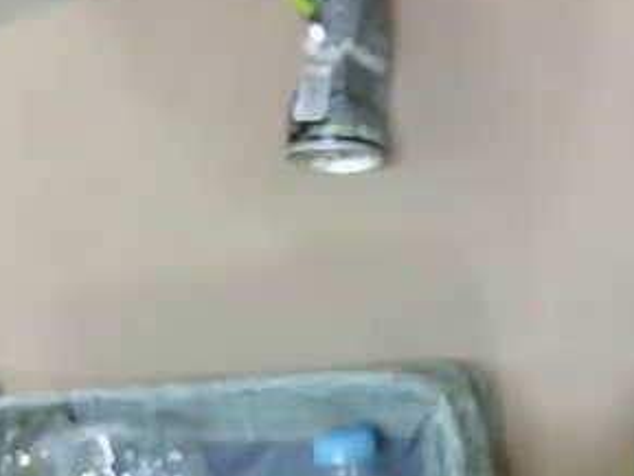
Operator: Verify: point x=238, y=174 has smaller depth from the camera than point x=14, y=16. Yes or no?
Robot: yes
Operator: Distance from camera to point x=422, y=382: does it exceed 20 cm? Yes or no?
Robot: yes
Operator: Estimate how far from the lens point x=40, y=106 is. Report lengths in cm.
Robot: 55.9 cm
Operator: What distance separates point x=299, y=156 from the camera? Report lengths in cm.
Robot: 44.5 cm
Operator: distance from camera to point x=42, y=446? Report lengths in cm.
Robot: 47.7 cm
